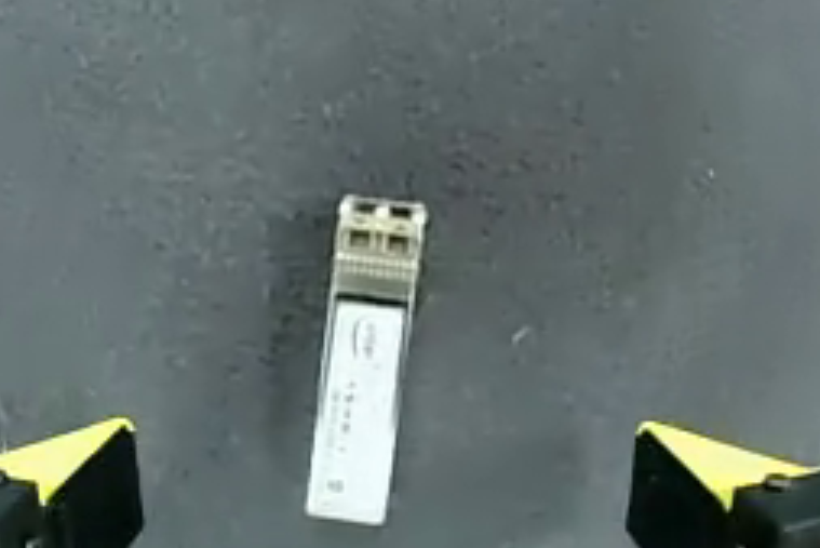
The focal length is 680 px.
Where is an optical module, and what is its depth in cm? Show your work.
Position in the image: (358, 368)
Edges: (320, 356), (404, 365)
Apparent size = sqrt((404 - 320)**2 + (365 - 356)**2) = 84 px
Physical size ~ 1.4 cm
Distance from the camera = focal length * physical size / apparent size = 680 * 1.4 / 84 = 11.3 cm
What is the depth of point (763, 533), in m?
0.065
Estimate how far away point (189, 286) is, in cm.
11.6
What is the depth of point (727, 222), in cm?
11.5
